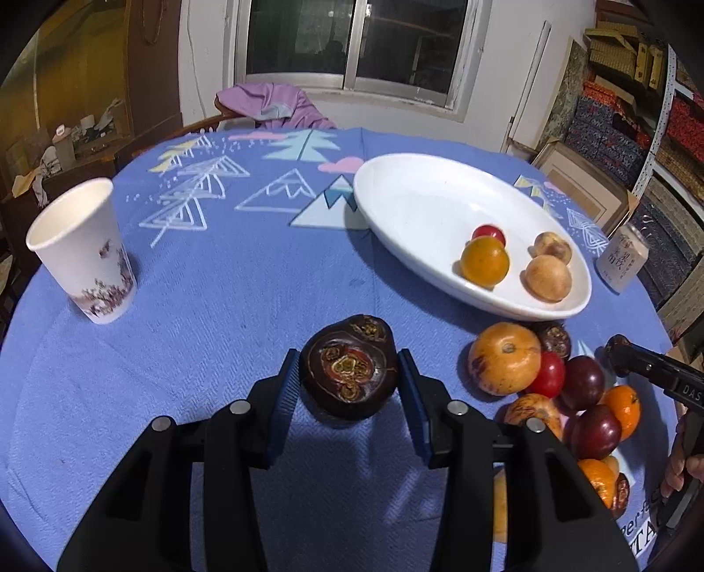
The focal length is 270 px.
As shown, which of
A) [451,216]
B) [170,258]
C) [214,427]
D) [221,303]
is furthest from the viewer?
[451,216]

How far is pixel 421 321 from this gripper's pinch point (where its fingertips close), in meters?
0.067

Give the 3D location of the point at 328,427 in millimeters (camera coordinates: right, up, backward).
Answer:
(-10, -69, -123)

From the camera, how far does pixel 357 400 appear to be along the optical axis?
98mm

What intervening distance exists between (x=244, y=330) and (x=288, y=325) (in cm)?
2.7

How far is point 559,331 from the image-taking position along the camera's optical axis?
0.153 metres

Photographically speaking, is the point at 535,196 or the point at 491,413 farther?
the point at 535,196

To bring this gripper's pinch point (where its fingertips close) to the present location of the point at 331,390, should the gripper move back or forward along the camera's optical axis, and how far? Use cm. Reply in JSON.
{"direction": "back", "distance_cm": 3.0}

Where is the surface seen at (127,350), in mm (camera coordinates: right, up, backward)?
(-141, -39, -127)

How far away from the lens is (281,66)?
0.956 metres

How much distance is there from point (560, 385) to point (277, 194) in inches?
11.54

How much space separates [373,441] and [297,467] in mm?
40

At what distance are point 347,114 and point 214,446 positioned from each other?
134.4 centimetres

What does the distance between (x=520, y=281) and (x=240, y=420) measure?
0.235 m

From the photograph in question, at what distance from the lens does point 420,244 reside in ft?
0.720

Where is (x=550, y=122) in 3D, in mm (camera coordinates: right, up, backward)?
(1148, 952, -982)

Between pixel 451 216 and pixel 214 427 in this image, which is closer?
pixel 214 427

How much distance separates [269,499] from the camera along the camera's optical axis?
94mm

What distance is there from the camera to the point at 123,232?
20.0 centimetres

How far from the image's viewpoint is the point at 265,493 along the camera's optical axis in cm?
9.5

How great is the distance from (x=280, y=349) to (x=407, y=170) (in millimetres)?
246

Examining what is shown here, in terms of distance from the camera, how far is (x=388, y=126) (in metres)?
1.129

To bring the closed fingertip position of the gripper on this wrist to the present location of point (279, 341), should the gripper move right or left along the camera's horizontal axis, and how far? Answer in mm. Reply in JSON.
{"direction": "left", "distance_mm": 40}

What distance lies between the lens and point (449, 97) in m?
1.080

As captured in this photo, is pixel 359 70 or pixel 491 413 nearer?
pixel 491 413

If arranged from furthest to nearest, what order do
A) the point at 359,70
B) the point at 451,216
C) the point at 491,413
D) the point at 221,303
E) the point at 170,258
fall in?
the point at 359,70 > the point at 451,216 > the point at 170,258 > the point at 221,303 > the point at 491,413

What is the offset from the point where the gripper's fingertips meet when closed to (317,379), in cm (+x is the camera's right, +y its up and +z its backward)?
(-1.2, -0.1, 2.8)
